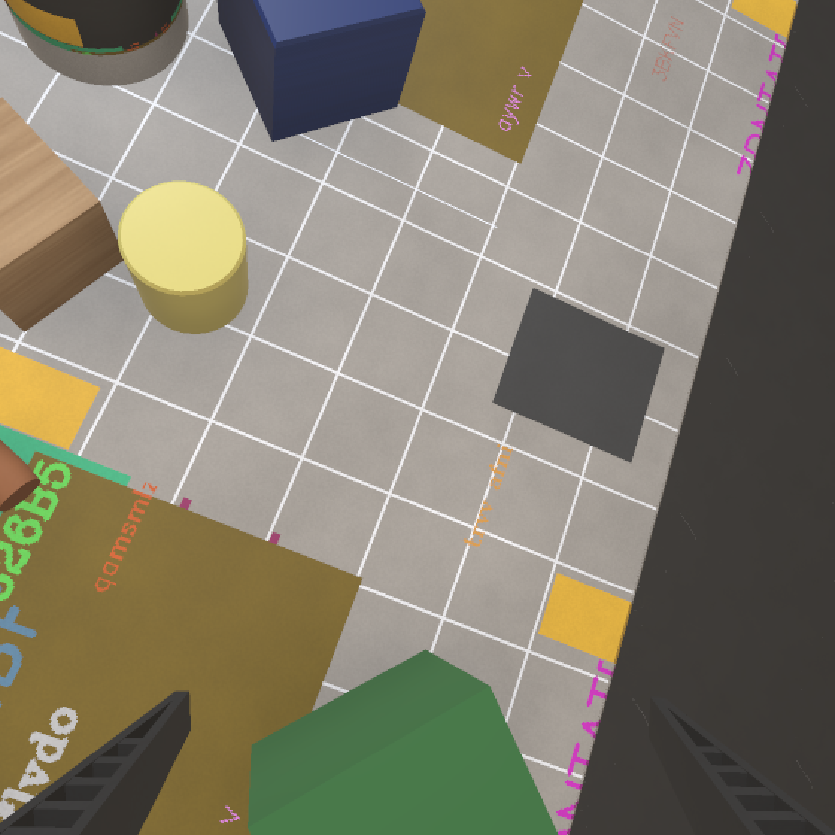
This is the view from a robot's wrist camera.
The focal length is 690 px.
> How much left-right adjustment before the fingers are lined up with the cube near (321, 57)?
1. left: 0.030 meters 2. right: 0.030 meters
1.
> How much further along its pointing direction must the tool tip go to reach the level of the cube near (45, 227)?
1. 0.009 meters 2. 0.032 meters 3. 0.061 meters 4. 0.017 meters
3.
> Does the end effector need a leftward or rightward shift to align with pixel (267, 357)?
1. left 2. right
1.
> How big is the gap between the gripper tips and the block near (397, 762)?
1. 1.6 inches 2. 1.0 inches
2.
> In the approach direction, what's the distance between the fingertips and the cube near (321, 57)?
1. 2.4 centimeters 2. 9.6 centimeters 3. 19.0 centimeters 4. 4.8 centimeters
2.
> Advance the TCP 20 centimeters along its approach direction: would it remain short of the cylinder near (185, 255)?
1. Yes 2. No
2.
